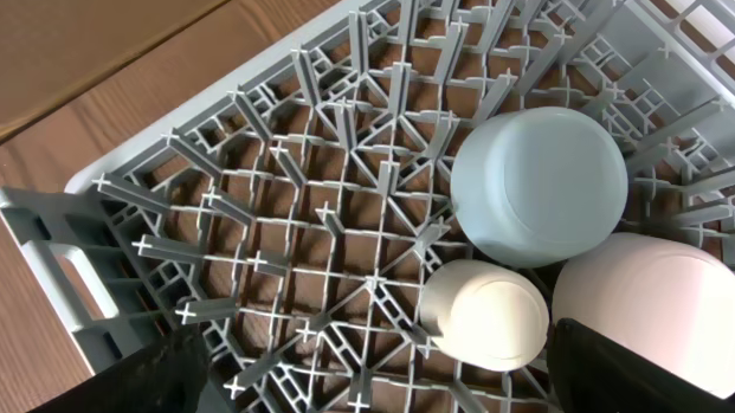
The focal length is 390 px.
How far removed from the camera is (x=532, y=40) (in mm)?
365

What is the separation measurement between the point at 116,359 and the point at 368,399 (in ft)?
0.571

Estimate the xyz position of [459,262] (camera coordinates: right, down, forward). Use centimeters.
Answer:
(7.1, 4.3, 29.7)

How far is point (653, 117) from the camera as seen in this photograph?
1.133 ft

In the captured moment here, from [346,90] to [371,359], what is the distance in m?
0.236

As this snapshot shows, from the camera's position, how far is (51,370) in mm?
318

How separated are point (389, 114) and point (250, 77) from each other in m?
0.131

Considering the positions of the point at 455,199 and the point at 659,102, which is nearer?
the point at 455,199

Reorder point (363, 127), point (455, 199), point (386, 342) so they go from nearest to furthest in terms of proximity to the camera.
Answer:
point (455, 199), point (386, 342), point (363, 127)

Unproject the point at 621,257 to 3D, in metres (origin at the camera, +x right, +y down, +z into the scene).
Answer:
(0.165, 0.033, 0.245)

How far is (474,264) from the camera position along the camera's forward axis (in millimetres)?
272

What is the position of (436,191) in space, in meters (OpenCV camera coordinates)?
(0.060, -0.013, 0.337)

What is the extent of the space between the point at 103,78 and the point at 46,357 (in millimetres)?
259

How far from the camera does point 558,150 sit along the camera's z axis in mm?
248

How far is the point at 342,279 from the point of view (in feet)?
1.074

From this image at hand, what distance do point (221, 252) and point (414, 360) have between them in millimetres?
188

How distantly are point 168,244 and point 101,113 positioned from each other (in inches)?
6.73

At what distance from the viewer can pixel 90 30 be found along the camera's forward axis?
384 millimetres

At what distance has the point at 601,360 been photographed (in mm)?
69

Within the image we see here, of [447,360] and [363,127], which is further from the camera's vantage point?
[363,127]

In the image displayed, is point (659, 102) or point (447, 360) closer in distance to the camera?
point (447, 360)

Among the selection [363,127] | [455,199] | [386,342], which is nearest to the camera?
[455,199]

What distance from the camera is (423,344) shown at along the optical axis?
27.7 centimetres
